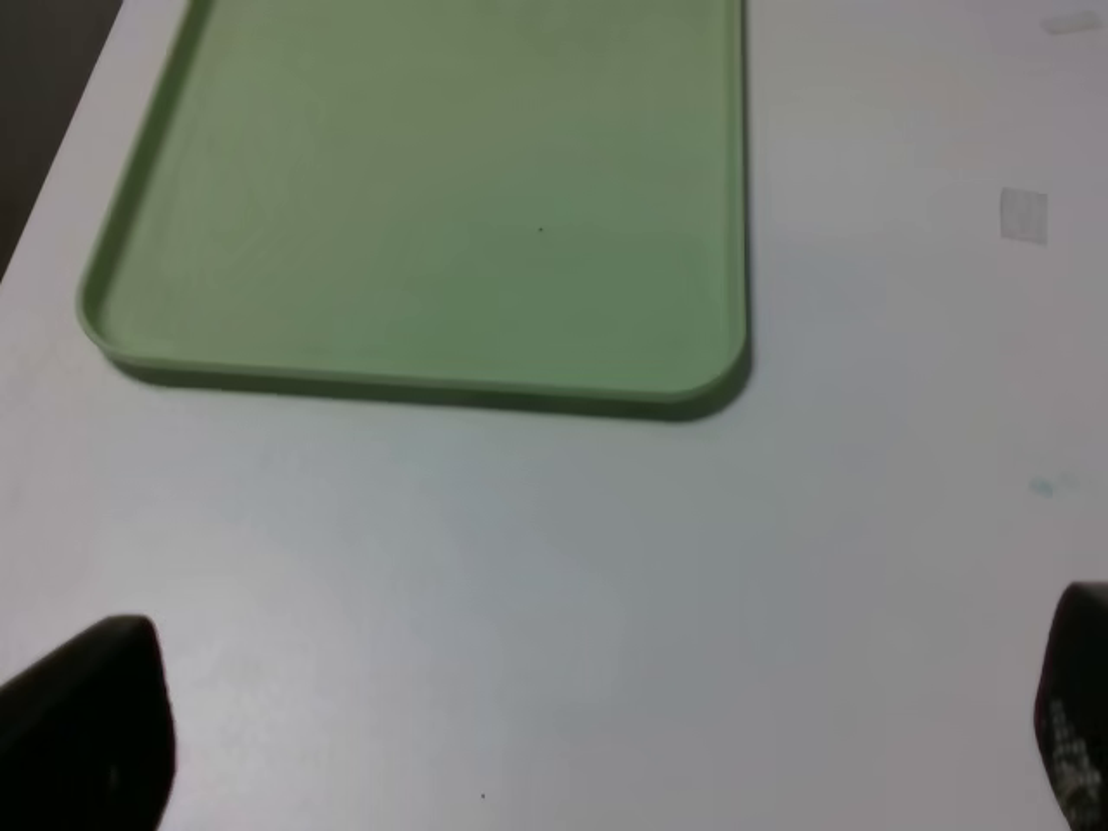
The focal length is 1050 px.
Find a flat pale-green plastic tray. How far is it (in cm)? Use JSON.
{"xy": [433, 206], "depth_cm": 47.0}
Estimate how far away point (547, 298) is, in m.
0.444
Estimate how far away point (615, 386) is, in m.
0.410
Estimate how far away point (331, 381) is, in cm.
42.3
